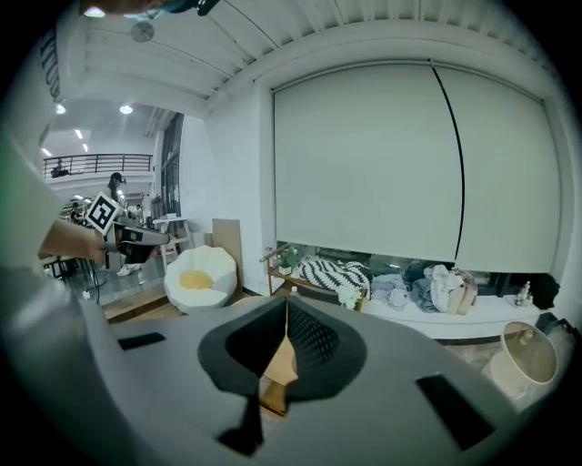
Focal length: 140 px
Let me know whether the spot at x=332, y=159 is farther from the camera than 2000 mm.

No.

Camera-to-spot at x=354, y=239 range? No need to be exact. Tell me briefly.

It's roughly 1117 mm from the lens.

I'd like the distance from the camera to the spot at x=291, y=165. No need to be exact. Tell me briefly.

I'd say 1308 mm.

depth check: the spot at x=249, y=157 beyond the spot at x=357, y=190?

Yes.

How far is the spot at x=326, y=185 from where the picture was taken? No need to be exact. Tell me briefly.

Looks like 1168 mm.

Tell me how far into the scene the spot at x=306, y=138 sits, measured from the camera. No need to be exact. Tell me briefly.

I'd estimate 1172 mm.

